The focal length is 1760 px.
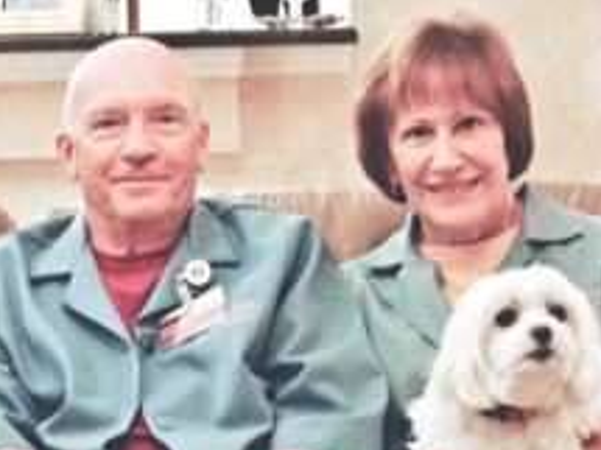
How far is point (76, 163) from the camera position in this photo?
88.4 inches

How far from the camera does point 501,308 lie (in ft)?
6.46

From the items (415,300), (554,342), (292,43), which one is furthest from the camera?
(292,43)

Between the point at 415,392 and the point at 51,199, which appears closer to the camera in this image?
the point at 415,392

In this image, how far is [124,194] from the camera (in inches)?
86.6

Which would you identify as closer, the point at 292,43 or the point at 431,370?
the point at 431,370

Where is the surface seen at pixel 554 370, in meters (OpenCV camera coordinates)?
(0.28, 0.16, 1.95)

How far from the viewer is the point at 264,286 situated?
86.6 inches

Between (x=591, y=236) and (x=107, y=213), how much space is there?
626 mm

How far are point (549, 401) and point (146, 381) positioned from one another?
0.49 metres

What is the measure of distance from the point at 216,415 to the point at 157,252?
0.26 metres

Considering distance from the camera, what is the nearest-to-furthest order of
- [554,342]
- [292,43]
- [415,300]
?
[554,342] < [415,300] < [292,43]

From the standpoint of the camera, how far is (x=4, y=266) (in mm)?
2246

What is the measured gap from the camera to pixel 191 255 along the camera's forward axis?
88.0 inches

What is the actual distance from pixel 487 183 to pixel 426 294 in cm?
16

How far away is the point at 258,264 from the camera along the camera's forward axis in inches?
88.0

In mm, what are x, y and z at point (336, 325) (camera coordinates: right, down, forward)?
(46, 127, 2221)

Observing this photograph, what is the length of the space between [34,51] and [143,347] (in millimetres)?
1616

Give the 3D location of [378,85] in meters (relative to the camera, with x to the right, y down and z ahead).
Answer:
(0.10, -0.18, 2.34)

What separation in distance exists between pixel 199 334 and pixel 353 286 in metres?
0.26

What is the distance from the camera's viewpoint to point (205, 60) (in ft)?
12.2

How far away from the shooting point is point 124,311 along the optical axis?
7.31 feet

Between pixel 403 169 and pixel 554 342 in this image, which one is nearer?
pixel 554 342
